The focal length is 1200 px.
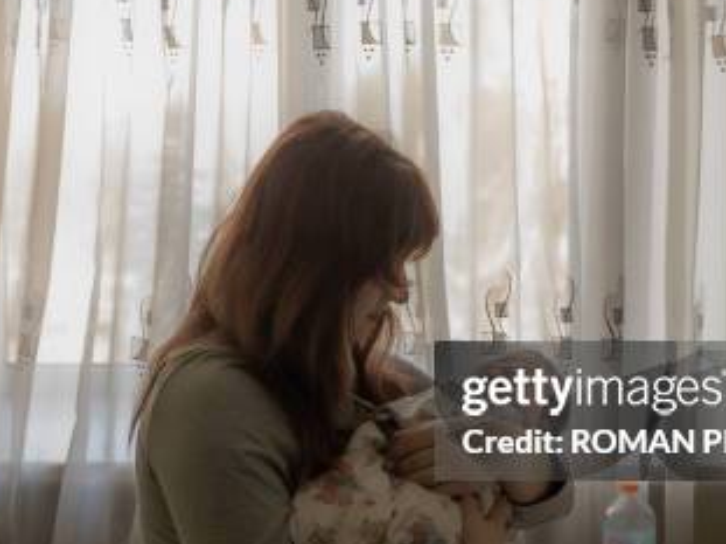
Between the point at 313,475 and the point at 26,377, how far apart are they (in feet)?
3.77

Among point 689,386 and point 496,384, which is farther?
point 689,386

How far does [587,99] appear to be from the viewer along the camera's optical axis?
221cm

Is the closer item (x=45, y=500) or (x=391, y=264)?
(x=391, y=264)

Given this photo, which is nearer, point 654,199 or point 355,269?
point 355,269

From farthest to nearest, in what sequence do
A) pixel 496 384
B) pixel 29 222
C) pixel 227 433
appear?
pixel 29 222
pixel 496 384
pixel 227 433

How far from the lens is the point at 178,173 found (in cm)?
217

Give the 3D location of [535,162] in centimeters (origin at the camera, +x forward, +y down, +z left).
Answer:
(224, -20, -32)

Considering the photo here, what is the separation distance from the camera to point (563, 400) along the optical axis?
1.68m

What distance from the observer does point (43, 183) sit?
216 cm

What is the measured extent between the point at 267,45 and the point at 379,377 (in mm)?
1030

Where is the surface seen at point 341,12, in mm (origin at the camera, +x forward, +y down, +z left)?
(2183, -473, 39)

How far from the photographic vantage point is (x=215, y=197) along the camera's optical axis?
219 cm

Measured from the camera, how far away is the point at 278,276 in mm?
1142

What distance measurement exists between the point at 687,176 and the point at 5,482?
138cm

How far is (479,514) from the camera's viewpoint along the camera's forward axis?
1.21 m

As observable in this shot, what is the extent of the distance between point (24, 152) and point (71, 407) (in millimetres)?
485

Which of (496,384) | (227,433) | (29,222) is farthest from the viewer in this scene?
(29,222)

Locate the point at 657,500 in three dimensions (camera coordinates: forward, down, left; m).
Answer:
(2.26, 0.42, -0.54)

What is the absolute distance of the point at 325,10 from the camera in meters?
2.17

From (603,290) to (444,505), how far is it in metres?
1.11

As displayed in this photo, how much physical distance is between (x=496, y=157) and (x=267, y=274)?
1.14 meters

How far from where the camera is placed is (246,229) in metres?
1.16
